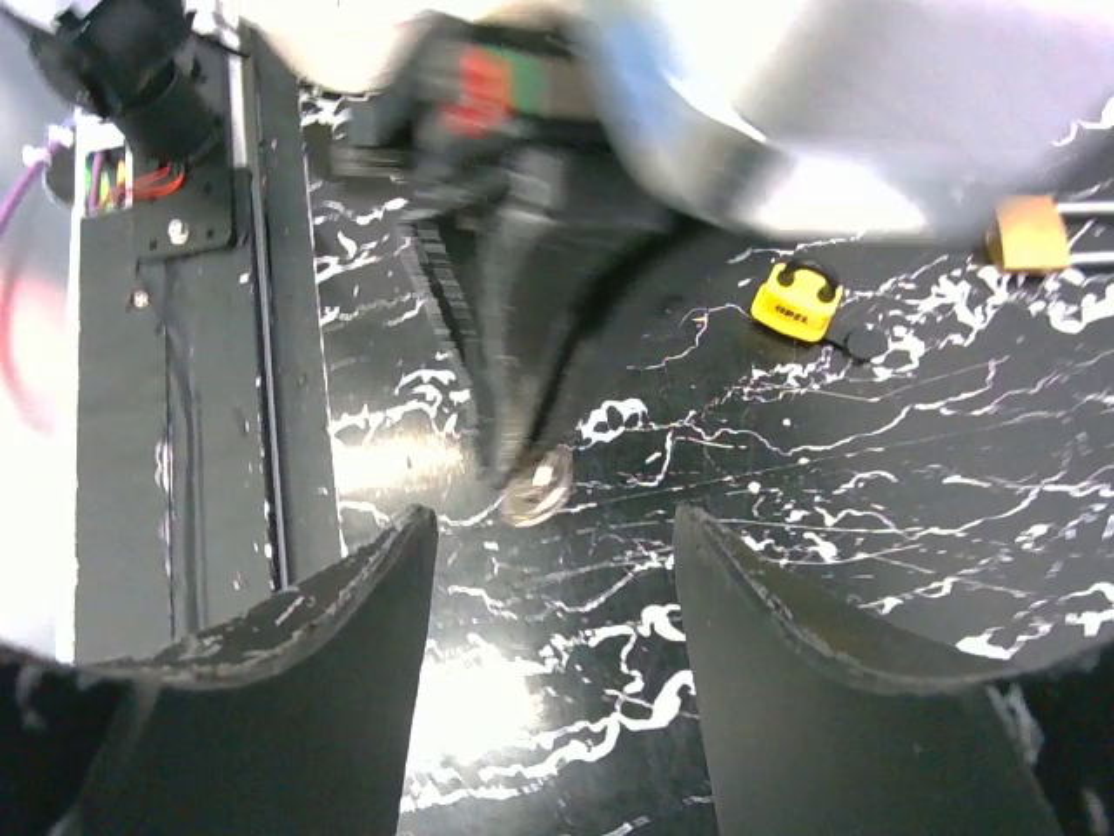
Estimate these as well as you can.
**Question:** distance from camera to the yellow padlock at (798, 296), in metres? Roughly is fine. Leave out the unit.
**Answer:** 0.42

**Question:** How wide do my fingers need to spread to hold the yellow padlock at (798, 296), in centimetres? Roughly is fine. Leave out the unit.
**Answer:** 5

